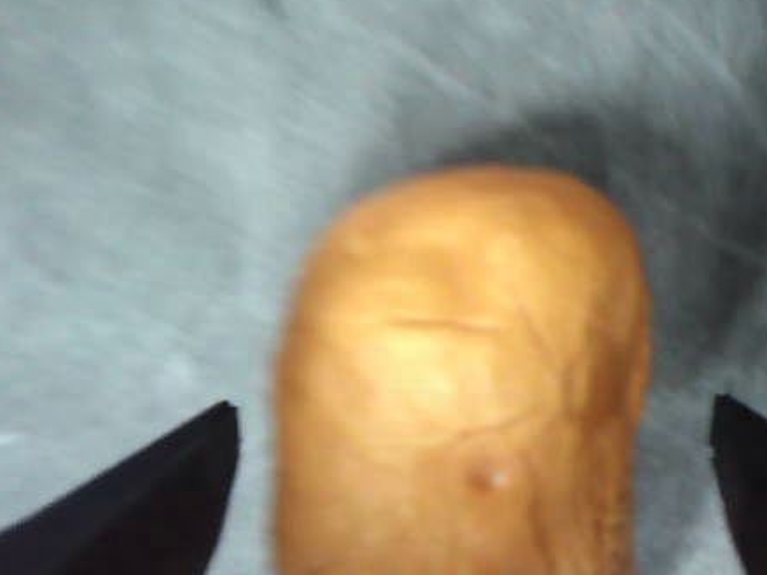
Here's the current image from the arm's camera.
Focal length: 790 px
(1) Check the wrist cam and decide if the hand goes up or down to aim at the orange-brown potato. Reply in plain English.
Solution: Camera frame says up.
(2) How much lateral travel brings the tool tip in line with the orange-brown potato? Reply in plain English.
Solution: Roughly 0.2 cm left.
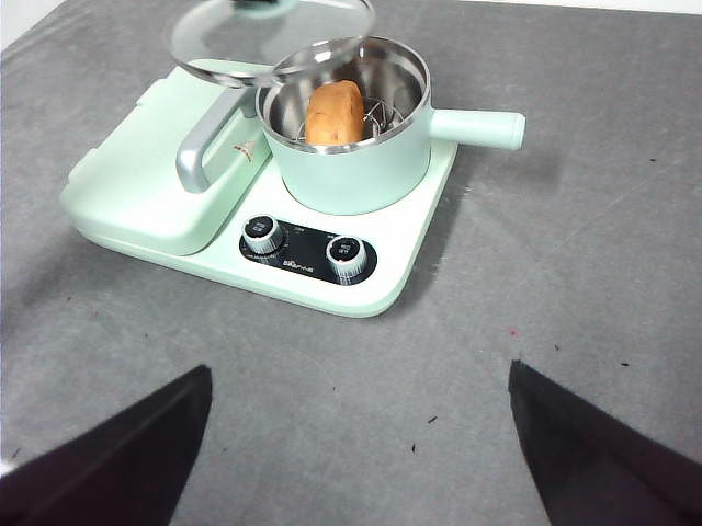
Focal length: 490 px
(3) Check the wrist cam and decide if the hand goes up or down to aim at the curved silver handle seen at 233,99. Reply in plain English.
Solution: Camera frame says up.
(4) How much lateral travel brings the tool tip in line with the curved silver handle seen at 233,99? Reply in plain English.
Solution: Roughly 12.2 cm left.
